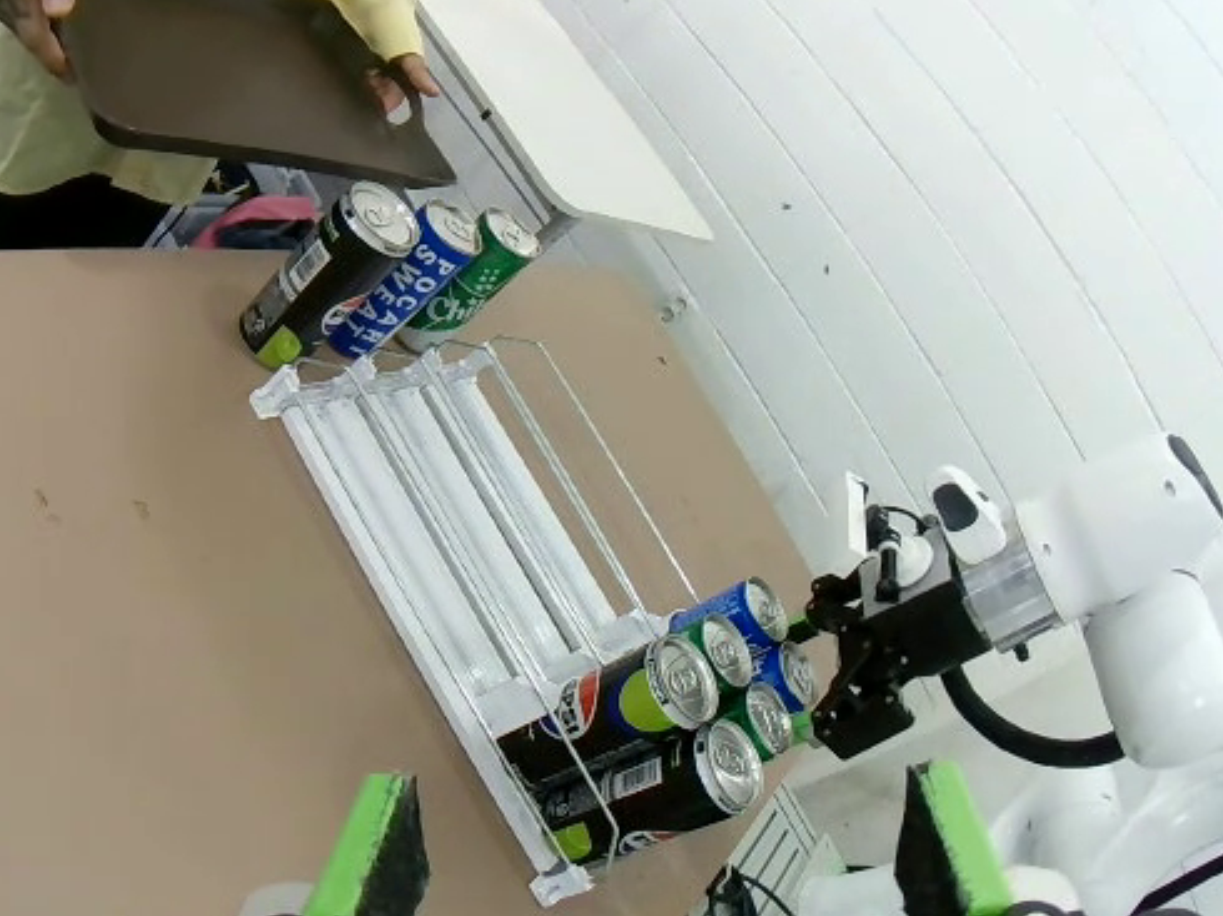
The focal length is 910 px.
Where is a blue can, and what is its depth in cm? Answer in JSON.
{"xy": [448, 235], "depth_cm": 58.9}
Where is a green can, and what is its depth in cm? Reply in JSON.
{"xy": [510, 245], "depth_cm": 64.6}
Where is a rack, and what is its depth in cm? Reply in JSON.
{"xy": [420, 448], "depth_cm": 65.8}
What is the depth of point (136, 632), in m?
0.433
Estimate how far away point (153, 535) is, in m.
0.468
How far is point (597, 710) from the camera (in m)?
0.504
